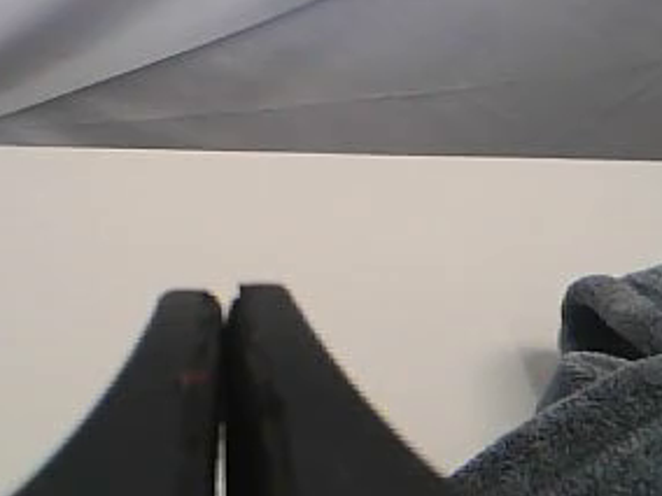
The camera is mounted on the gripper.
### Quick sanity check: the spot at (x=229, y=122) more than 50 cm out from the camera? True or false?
True.

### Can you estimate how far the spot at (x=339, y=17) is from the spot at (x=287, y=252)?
40.0 cm.

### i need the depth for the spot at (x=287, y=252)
38.6 cm.

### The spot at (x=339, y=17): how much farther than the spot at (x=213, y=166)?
32.1 cm.

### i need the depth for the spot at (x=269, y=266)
38.0 cm.

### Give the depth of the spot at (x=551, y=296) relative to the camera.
37.2 cm.

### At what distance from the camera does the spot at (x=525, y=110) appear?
83.0 cm.

